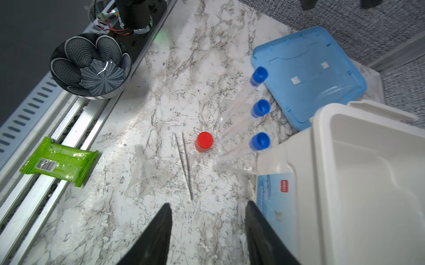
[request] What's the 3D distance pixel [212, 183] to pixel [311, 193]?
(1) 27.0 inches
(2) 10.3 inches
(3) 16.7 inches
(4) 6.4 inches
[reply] 4
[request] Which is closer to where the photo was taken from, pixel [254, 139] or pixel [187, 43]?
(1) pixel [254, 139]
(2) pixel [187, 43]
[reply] 1
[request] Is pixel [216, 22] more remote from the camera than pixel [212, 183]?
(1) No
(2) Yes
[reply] 2
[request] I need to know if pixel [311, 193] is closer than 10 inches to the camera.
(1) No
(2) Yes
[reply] 2
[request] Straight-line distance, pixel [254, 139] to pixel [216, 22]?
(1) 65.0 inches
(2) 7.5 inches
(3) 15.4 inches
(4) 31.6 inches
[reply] 3
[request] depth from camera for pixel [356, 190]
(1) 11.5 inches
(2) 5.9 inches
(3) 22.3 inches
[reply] 1
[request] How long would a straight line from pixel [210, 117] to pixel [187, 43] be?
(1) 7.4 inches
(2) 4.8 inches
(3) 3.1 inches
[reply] 1
